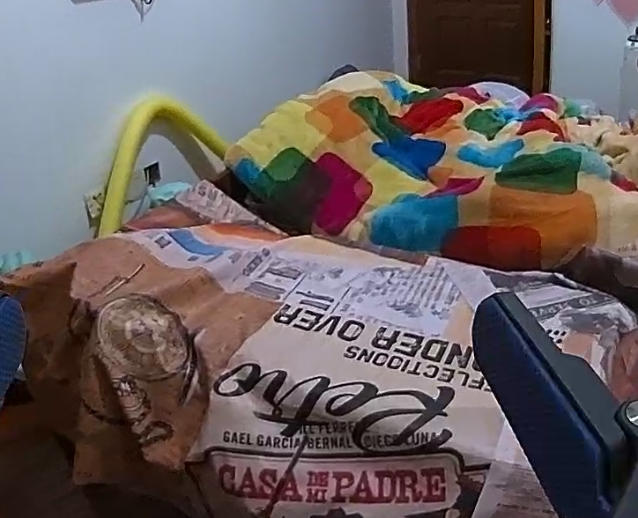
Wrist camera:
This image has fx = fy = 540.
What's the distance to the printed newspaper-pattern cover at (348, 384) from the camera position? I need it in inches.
24.1 in
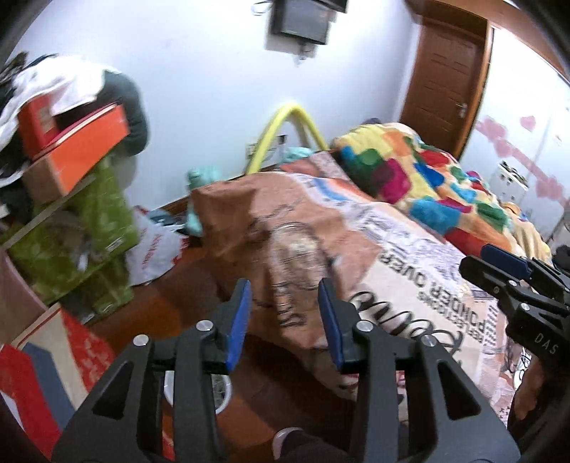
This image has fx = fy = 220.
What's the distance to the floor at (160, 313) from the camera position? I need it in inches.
28.4 in
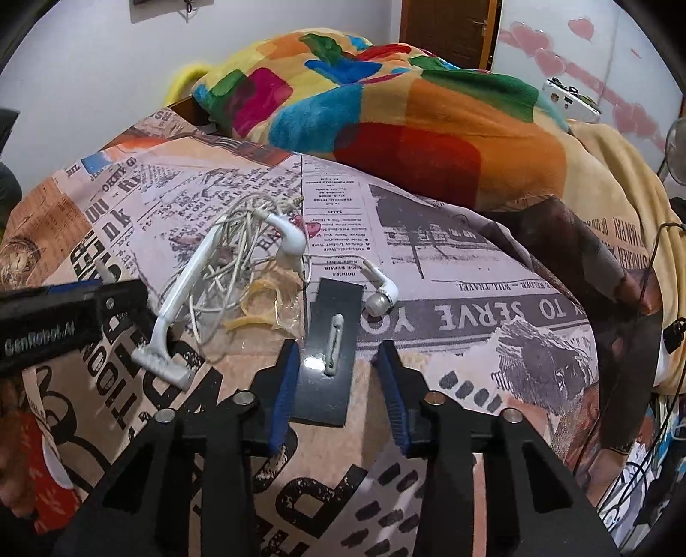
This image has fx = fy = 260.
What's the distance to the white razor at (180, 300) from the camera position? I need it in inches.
4.8 in
